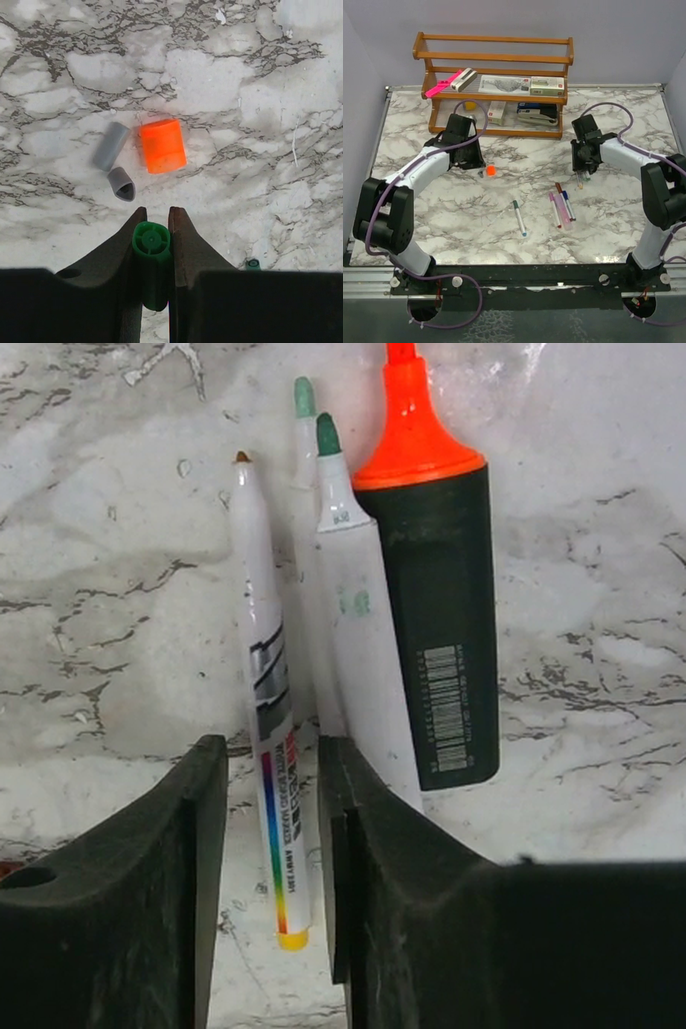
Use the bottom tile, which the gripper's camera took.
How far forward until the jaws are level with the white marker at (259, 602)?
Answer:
around 0.8in
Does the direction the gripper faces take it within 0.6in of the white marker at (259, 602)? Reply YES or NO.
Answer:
NO
